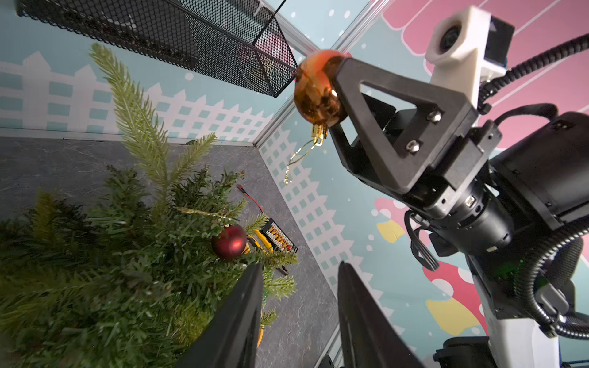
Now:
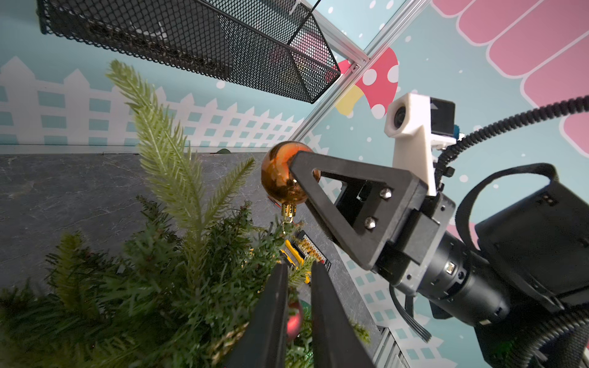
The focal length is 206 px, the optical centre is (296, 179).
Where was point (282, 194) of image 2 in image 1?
moved
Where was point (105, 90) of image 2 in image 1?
[68, 75]
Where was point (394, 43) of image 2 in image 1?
[352, 49]
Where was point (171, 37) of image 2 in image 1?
[140, 28]
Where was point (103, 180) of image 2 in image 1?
[64, 165]
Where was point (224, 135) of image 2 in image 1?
[193, 126]
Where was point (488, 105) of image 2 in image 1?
hidden
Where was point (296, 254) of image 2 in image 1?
[263, 239]
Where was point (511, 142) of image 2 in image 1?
hidden
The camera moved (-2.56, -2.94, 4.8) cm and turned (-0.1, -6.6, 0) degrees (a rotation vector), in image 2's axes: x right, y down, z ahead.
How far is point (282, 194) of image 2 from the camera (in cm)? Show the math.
In image 1: it moved, so can't triangulate
Estimated depth ≈ 15.7 cm
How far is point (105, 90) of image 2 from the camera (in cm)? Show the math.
In image 1: (68, 75)
Lens distortion: small, but non-square pixels can throw off triangulation
Estimated depth ≈ 36.6 cm
